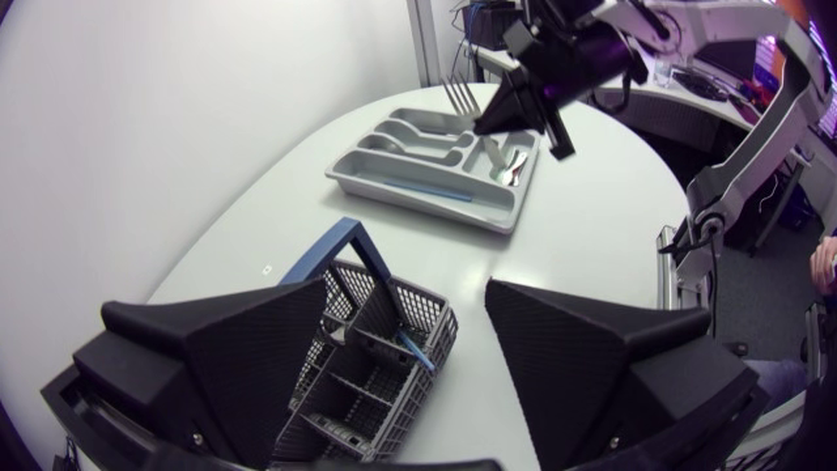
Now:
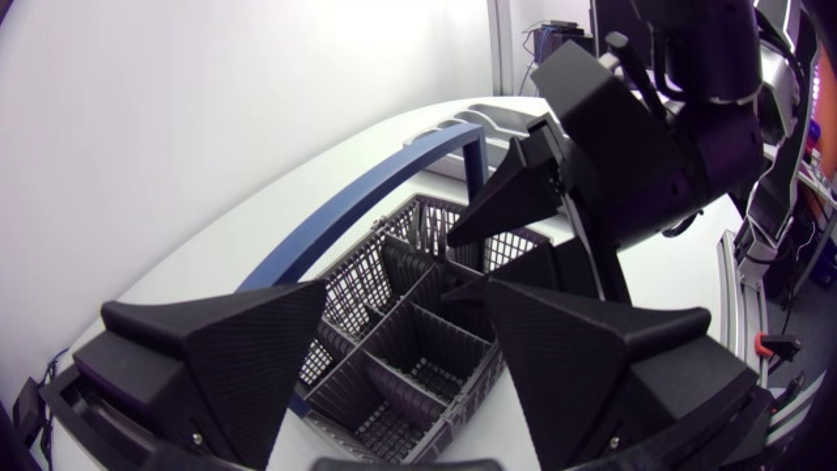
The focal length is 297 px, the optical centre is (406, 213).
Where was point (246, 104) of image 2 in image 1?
[172, 155]
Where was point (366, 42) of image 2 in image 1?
[281, 60]
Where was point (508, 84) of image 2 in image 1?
[434, 72]
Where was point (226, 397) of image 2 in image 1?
on the gripper
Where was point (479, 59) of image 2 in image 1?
[405, 47]
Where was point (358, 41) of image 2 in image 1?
[273, 61]
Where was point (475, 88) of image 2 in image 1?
[404, 77]
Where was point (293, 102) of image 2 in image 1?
[217, 141]
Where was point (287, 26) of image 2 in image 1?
[197, 66]
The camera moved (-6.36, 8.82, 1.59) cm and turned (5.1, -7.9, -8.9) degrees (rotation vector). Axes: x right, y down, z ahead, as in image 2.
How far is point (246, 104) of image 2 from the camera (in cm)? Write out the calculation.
Match in image 1: (172, 155)
Lens distortion: too large to triangulate
Estimated depth: about 54.3 cm
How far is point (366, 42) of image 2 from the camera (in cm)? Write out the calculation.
Match in image 1: (281, 60)
Lens distortion: too large to triangulate
Estimated depth: about 72.3 cm
